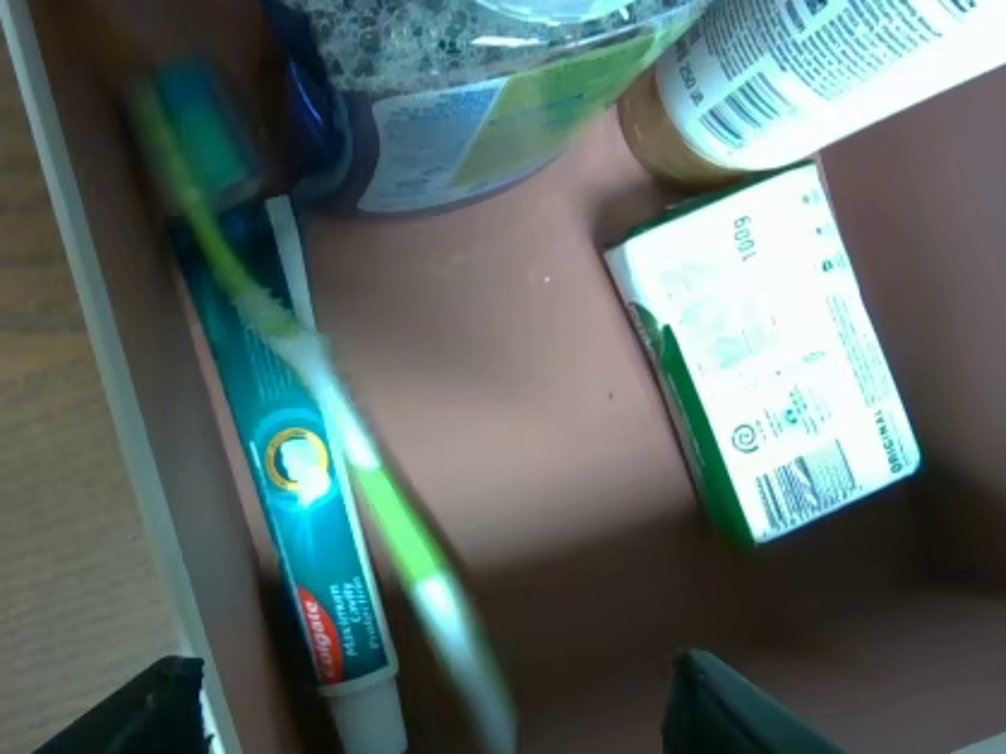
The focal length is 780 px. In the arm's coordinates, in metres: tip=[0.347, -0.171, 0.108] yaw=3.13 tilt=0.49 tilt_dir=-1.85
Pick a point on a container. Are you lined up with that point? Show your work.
Container: pixel (954, 623)
Where the gripper would land: (357, 561)
Error right in the image ≈ 0.154 m
Error up in the image ≈ -0.016 m
Image right, in the arm's axes = (cos(yaw), sin(yaw)) = (cos(3.13), sin(3.13)) = (-1.000, 0.012)
Image up, in the arm's axes = (-sin(yaw), cos(yaw)) = (-0.012, -1.000)
Move = error right * image right + error up * image up = 0.154 * (-1.000, 0.012) + (-0.016) * (-0.012, -1.000) = (-0.154, 0.018) m
Target = tip + move = (0.347, -0.171) + (-0.154, 0.018) = (0.193, -0.153) m
Length of the move = sqrt((-0.154)^2 + 0.018^2) = 0.155 m
Lined up (within 0.02 m)? 0.155 >= 0.02, so no
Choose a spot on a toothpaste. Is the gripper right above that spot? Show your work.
Toothpaste: pixel (294, 445)
Where the gripper would land: (357, 561)
Error right in the image ≈ -0.015 m
Error up in the image ≈ 0.029 m
Image right, in the arm's axes = (cos(yaw), sin(yaw)) = (cos(3.13), sin(3.13)) = (-1.000, 0.012)
Image up, in the arm's axes = (-sin(yaw), cos(yaw)) = (-0.012, -1.000)
Move = error right * image right + error up * image up = -0.015 * (-1.000, 0.012) + 0.029 * (-0.012, -1.000) = (0.015, -0.029) m
Target = tip + move = (0.347, -0.171) + (0.015, -0.029) = (0.362, -0.200) m
Length of the move = sqrt(0.015^2 + (-0.029)^2) = 0.033 m
Lined up (within 0.02 m)? 0.033 >= 0.02, so no
